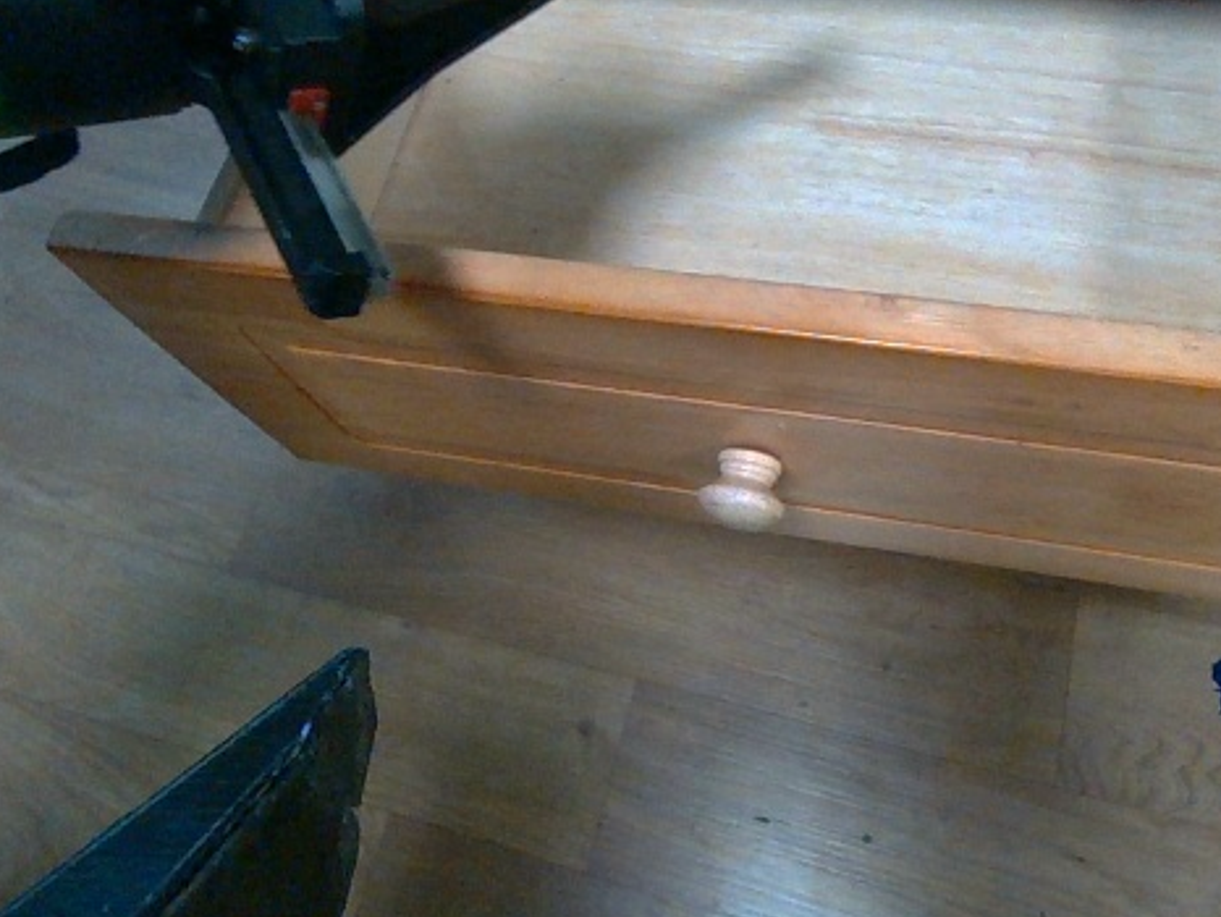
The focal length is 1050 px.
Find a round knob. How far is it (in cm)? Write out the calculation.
Pixel: (737, 501)
Edge pixels: (742, 449), (742, 530)
Size in pixels = 530 - 449 = 81 px
Physical size ≈ 2.3 cm
Distance from the camera = focal length * physical size / size in pixels = 1050 * 2.3 / 81 = 29.8 cm
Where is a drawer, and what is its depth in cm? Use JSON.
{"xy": [999, 179], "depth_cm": 36.8}
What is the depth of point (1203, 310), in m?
0.337
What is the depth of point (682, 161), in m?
0.388
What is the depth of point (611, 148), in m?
0.395
